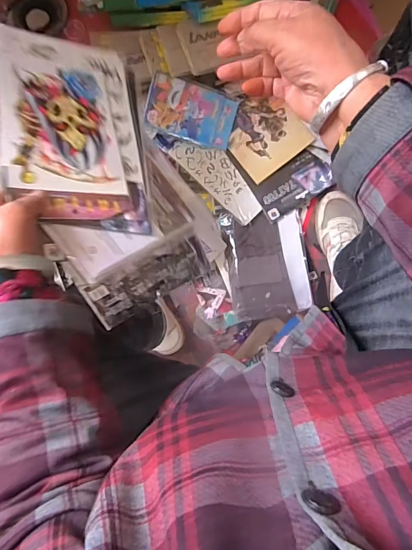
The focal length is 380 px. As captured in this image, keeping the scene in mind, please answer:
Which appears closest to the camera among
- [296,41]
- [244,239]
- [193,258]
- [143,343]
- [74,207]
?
[296,41]

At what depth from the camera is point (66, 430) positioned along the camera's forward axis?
0.318 meters

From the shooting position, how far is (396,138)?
255 mm

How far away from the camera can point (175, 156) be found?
2.537ft

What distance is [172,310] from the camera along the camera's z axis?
0.815 metres

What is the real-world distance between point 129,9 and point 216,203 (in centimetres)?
41.5

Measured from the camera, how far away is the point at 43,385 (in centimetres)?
32.1

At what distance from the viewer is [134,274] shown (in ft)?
1.489

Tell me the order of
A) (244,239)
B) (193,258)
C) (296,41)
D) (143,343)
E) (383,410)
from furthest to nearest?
(244,239) > (143,343) > (193,258) > (296,41) > (383,410)

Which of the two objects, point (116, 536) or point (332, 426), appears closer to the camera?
point (116, 536)

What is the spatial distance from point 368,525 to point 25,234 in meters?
0.356

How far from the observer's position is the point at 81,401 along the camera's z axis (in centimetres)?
33.7

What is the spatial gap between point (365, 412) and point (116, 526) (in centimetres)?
15.5

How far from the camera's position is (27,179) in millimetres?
427

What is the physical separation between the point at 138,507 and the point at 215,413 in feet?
0.244

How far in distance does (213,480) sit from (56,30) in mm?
941

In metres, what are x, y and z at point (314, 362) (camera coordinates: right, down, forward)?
(0.085, 0.069, 0.297)

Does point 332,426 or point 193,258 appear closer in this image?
point 332,426

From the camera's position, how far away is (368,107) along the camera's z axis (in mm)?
261

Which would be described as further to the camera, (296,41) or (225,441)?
(296,41)

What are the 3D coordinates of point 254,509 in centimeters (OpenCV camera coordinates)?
(2.5, 12.1, 19.5)

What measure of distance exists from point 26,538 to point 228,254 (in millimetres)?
584

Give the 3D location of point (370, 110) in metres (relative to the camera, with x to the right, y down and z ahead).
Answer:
(0.111, -0.111, 0.260)
